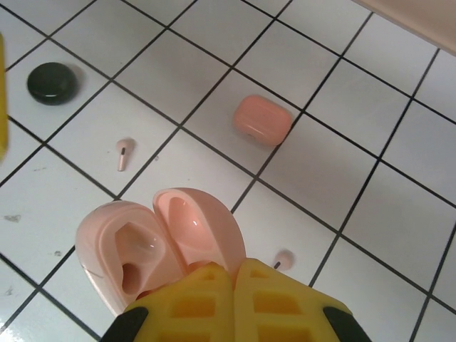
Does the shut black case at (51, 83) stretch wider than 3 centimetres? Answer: yes
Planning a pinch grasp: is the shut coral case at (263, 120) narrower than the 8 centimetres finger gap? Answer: yes
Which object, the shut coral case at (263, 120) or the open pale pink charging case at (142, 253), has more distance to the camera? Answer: the shut coral case
